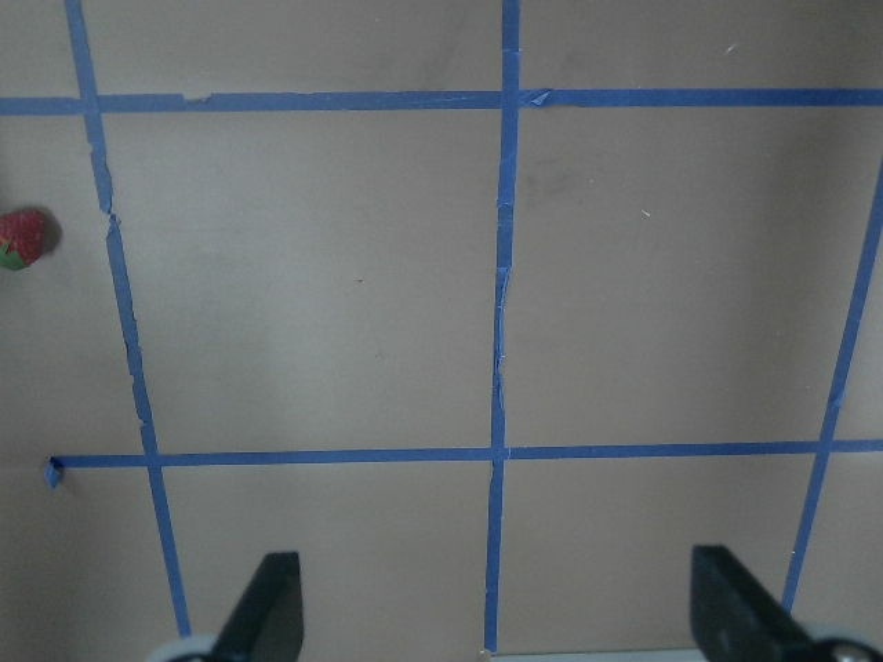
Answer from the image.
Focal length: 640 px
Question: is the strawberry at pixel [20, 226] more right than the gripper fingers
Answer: No

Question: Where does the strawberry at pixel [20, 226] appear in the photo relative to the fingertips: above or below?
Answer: In the photo, the strawberry at pixel [20, 226] is above the fingertips.

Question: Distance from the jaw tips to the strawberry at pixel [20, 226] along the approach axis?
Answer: That'd be 8.7 inches.

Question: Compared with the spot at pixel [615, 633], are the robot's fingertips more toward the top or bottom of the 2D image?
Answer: The robot's fingertips are nearer the top of the 2D image than the spot at pixel [615, 633].

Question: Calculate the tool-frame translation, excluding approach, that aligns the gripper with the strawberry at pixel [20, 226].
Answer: It's 10.3 inches to the left and 3.8 inches up in the gripper's frame.

